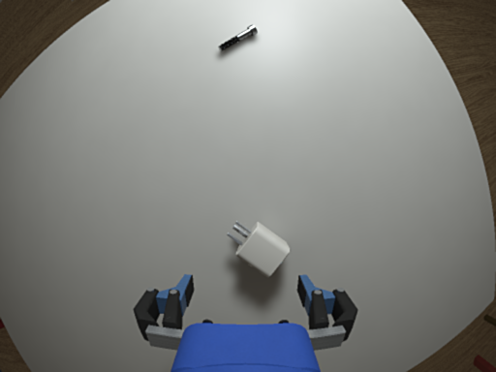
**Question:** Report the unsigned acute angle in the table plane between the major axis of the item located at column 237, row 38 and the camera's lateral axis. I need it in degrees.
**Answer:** 36

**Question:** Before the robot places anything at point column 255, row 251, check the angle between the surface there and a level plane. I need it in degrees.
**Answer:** 0

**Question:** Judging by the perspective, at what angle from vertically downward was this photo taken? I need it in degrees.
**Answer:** 3

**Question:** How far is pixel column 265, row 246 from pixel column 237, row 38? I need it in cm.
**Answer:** 21

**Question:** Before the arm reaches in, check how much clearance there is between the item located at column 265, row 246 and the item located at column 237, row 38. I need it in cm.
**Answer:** 18

